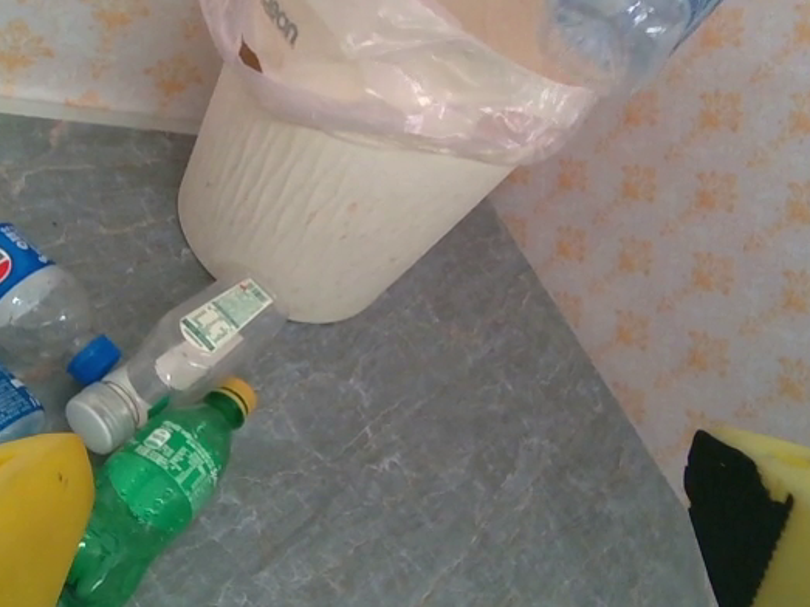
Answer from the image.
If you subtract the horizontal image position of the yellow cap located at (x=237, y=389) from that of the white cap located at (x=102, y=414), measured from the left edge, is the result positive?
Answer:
No
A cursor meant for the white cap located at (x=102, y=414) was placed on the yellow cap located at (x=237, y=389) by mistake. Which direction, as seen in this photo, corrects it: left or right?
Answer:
Left
